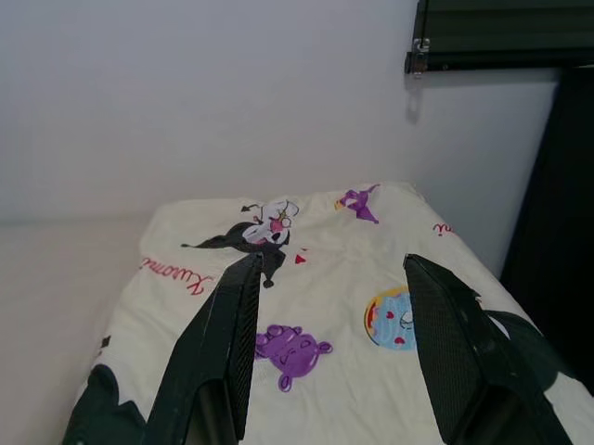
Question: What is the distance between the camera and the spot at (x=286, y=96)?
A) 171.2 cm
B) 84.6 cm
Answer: B) 84.6 cm

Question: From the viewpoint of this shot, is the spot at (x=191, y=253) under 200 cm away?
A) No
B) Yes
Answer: B) Yes

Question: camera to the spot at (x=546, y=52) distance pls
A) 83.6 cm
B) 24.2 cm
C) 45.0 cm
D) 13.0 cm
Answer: A) 83.6 cm

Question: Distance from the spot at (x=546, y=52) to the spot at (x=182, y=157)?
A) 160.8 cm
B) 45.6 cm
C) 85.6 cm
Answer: C) 85.6 cm

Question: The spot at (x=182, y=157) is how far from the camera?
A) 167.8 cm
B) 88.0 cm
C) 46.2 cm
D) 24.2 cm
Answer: B) 88.0 cm

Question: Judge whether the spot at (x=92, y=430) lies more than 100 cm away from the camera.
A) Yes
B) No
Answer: B) No

